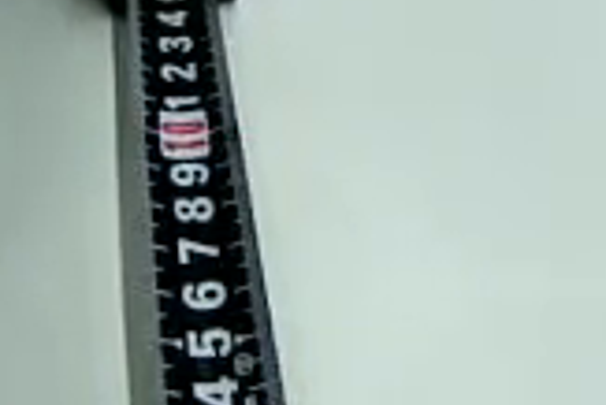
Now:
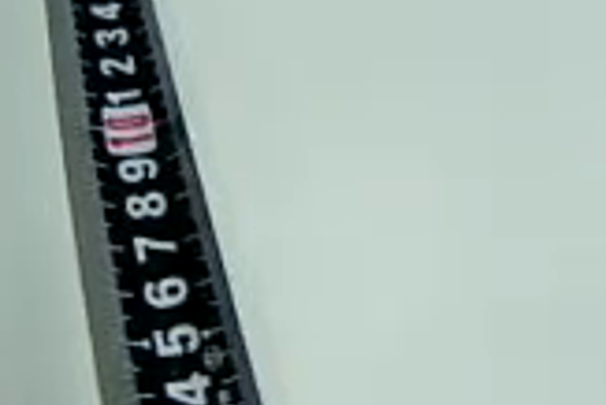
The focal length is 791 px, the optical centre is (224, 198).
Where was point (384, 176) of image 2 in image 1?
out of view
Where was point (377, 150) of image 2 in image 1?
out of view
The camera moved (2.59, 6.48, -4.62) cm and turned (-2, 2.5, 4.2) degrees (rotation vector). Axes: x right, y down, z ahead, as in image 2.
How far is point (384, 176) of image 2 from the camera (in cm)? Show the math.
In image 1: out of view, so can't triangulate
Depth: about 17.6 cm
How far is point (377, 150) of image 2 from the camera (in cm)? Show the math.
In image 1: out of view, so can't triangulate
Depth: about 18.0 cm
